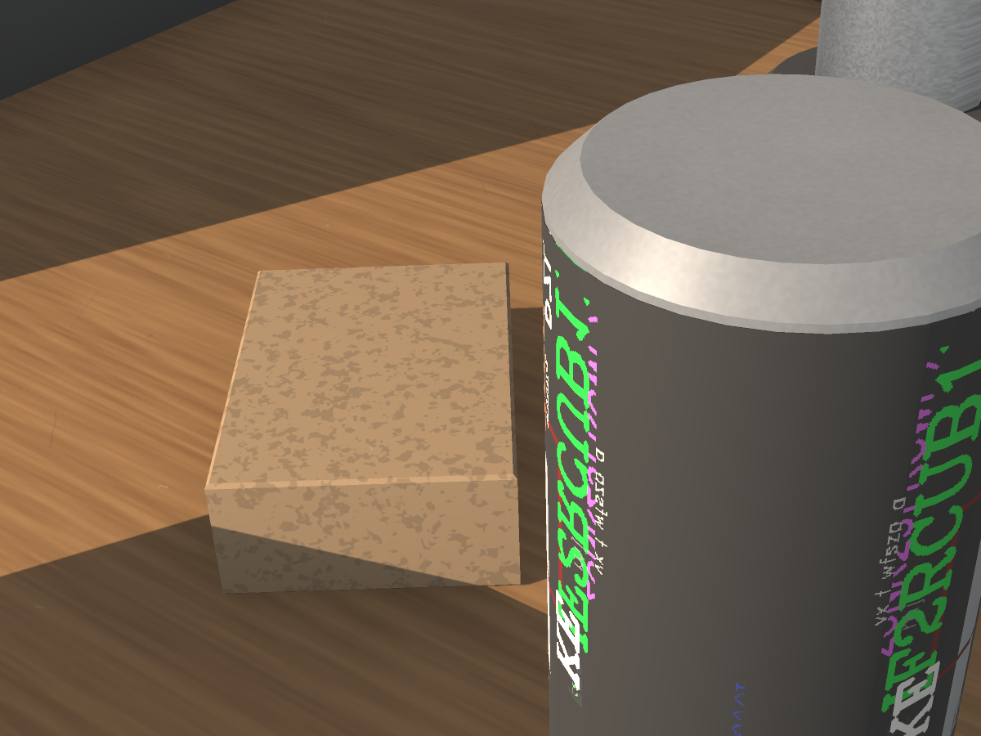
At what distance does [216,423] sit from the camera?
13.71 inches

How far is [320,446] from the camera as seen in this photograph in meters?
0.291

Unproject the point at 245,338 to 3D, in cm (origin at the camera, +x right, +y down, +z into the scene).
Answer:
(-5.4, -0.6, 32.6)

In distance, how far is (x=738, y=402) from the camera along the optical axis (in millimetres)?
140

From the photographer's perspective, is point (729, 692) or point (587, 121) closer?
point (729, 692)

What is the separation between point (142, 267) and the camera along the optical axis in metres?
0.412

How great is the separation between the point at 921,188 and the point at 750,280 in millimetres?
24

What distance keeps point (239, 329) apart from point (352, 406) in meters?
0.090

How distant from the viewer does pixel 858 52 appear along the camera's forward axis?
0.391m

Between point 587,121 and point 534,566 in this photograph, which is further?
point 587,121

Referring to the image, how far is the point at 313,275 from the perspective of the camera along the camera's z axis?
1.143 feet

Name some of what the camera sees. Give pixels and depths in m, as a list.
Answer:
- box (369, 433): 0.295 m

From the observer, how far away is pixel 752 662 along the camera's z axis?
157 millimetres

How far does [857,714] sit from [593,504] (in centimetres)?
3.8

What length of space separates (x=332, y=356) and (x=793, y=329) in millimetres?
195

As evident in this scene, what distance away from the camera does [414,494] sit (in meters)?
0.283

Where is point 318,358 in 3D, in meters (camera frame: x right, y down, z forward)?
(-0.037, -0.002, 0.318)
